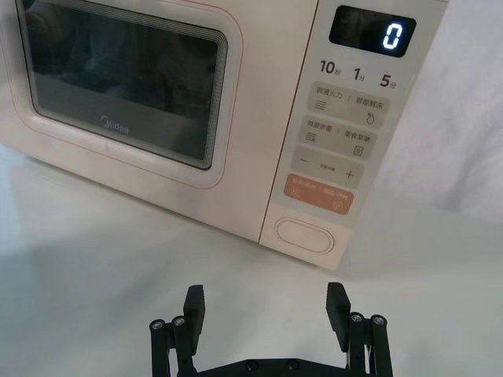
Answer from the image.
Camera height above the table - 207 millimeters.
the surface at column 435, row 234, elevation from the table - 0 millimeters.
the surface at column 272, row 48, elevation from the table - 194 millimeters.
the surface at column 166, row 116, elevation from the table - 113 millimeters.
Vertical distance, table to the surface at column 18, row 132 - 46 millimeters.
